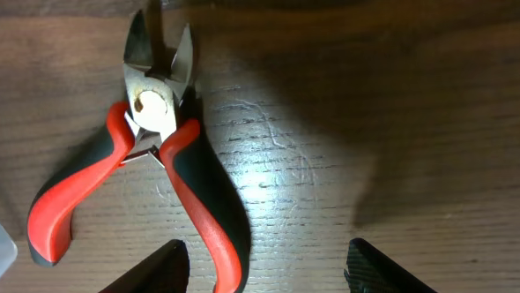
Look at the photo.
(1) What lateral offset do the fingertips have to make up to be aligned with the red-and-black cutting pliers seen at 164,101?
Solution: 2.5 centimetres left.
